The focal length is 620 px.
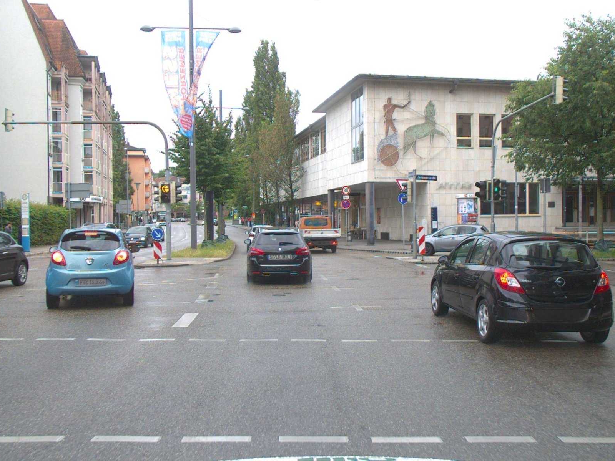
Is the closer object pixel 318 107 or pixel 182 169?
pixel 182 169

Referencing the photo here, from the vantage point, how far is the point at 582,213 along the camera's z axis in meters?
43.5

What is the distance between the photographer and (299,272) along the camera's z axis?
15.8m

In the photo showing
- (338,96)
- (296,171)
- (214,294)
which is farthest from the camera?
(296,171)

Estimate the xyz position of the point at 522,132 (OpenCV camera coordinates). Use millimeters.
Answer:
(8994, -3913, 25831)

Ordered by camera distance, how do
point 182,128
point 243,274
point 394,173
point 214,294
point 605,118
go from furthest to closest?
1. point 394,173
2. point 182,128
3. point 605,118
4. point 243,274
5. point 214,294

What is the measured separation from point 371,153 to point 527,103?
1434 centimetres

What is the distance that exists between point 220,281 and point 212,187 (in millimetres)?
22469

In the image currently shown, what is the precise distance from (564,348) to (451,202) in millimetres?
32527

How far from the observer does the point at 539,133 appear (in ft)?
86.4

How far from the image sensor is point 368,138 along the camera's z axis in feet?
126

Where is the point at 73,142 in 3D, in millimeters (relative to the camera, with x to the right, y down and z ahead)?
(-24093, -8648, 64064)

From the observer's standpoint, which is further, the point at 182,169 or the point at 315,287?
the point at 182,169

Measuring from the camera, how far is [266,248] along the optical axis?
15858mm

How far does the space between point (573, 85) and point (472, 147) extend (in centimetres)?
1595

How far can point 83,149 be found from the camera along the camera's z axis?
6556cm

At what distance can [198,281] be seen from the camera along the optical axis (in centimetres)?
1737

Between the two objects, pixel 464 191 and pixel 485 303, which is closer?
pixel 485 303

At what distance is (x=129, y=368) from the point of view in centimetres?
689

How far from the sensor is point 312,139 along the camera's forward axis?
6061 cm

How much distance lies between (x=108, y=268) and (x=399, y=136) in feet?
96.6

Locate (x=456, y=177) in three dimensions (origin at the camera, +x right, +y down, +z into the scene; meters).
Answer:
(9.57, -3.27, 39.81)

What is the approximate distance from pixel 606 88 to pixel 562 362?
63.8ft
